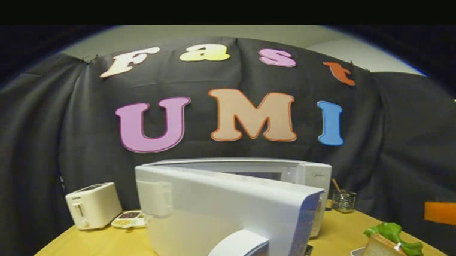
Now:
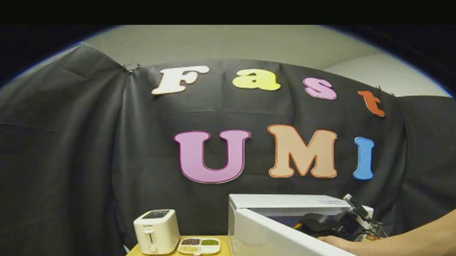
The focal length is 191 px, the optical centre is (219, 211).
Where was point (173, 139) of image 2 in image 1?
[114, 113]
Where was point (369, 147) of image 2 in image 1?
[336, 112]
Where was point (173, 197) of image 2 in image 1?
[116, 171]
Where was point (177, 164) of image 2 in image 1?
[118, 137]
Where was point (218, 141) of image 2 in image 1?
[157, 110]
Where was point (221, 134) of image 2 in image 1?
[160, 103]
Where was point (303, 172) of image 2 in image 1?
[253, 135]
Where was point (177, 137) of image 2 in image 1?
[118, 111]
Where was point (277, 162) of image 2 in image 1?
[220, 125]
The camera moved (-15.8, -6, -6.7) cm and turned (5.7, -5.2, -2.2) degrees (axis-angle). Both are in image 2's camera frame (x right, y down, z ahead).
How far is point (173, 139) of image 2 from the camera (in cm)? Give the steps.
Match in image 1: (114, 113)
Lens distortion: too large to triangulate
Depth ≈ 72.4 cm
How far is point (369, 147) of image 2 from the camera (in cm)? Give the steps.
Match in image 1: (336, 112)
Lens distortion: too large to triangulate
Depth ≈ 72.2 cm
